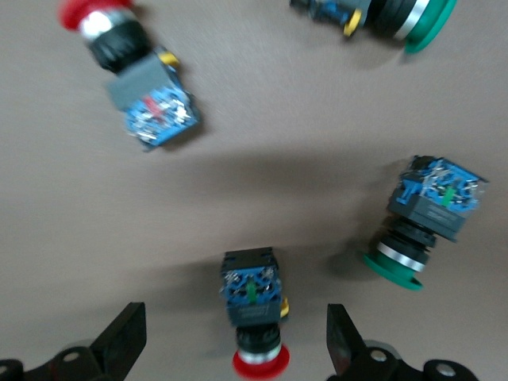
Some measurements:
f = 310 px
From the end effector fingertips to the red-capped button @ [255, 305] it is 2.7 cm.
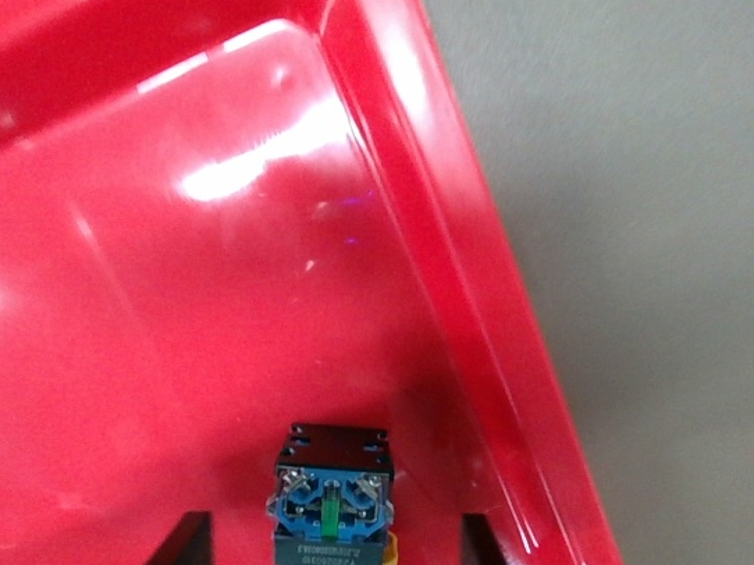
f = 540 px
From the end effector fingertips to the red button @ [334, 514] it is 1.1 cm.
